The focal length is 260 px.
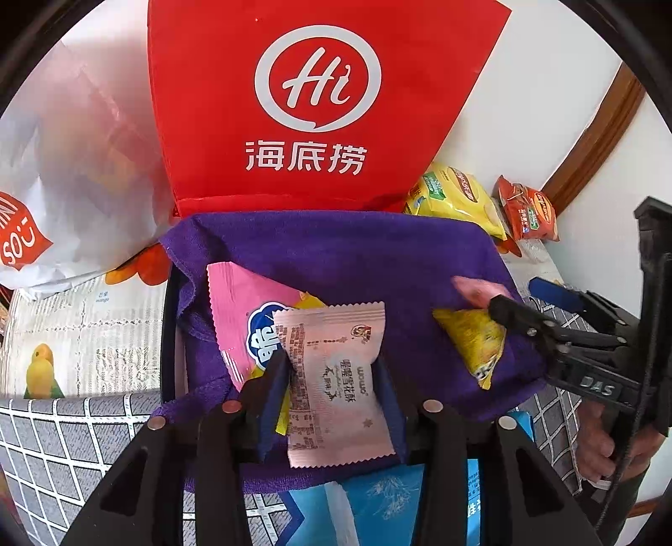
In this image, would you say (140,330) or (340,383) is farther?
(140,330)

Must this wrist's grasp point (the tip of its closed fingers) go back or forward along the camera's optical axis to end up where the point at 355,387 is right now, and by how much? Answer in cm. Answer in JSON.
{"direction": "back", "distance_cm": 2.7}

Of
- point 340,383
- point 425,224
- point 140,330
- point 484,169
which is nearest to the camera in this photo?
point 340,383

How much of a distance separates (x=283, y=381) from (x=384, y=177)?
0.188 meters

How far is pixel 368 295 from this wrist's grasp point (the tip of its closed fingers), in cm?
10.8

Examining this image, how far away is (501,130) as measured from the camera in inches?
11.00

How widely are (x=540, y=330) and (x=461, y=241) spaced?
18.3 centimetres

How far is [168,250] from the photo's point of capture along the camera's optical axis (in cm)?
17.2

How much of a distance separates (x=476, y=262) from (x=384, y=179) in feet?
0.503

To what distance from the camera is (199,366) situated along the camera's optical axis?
6.36 inches

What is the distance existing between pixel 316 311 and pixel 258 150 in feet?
0.430

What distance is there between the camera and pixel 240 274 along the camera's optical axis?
14.1 cm

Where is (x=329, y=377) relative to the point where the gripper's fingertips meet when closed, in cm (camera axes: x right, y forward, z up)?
(-0.1, -2.5, -0.2)

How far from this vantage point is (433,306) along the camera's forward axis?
9.26 inches

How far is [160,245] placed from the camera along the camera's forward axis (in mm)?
215

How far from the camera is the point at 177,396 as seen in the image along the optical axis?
135 mm

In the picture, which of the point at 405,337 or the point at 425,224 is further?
the point at 425,224

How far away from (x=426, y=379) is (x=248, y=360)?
14.6 cm

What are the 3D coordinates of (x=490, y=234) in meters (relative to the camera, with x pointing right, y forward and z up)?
(0.228, 0.313, 0.082)

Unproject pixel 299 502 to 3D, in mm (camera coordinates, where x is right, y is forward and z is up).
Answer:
(-21, 132, -144)

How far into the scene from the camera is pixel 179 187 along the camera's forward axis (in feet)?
0.574

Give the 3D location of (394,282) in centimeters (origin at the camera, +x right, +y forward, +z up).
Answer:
(6.0, 24.0, 0.9)

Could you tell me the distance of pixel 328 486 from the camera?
13.3cm

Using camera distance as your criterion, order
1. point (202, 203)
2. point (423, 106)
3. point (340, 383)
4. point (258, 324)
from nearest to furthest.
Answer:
point (340, 383), point (258, 324), point (423, 106), point (202, 203)

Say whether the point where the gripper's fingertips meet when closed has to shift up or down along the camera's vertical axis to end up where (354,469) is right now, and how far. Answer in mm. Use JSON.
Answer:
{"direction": "down", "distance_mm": 67}

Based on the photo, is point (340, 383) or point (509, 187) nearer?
point (340, 383)

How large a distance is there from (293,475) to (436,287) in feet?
0.696
